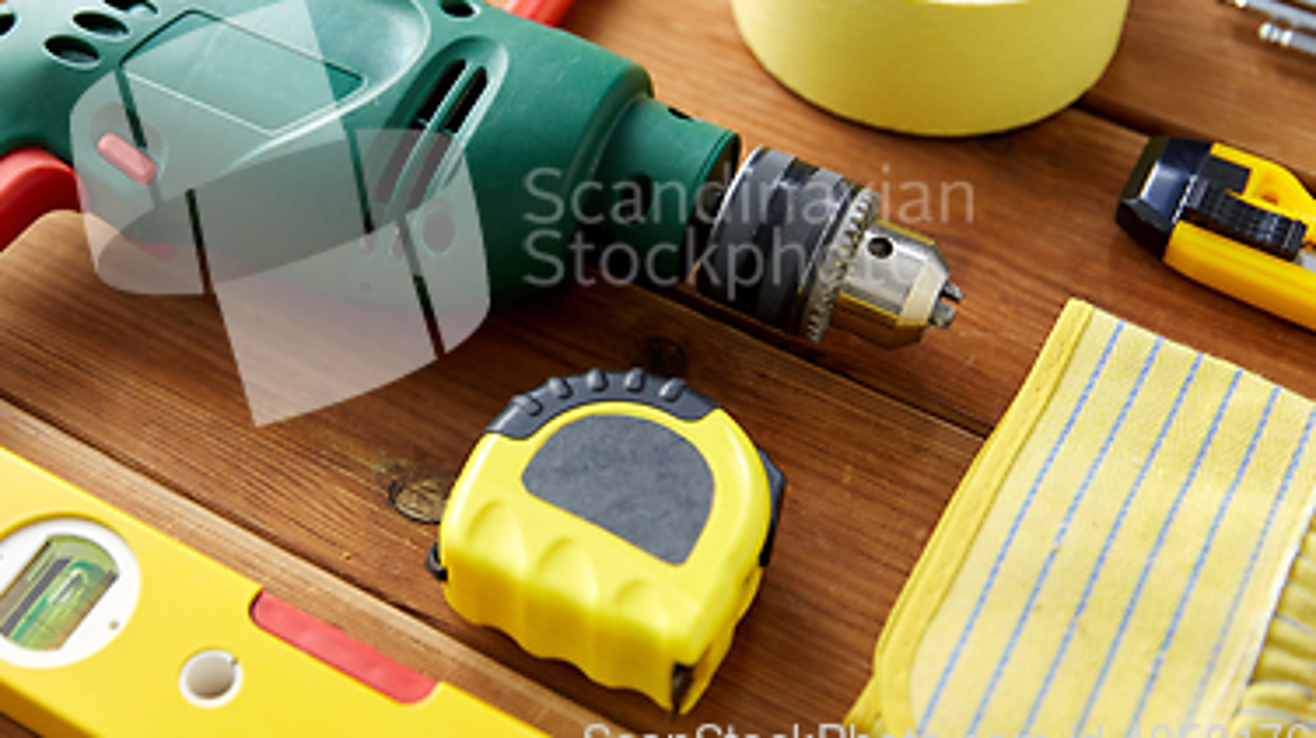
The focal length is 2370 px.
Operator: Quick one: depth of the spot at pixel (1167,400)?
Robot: 560 millimeters
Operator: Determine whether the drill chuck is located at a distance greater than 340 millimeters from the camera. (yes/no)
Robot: yes
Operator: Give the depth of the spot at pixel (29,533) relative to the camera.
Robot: 547 millimeters
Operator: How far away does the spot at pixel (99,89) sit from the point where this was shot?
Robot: 576 millimeters
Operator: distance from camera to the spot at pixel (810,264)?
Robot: 559 millimeters
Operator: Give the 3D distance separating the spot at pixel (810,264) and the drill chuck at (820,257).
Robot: 3 millimeters
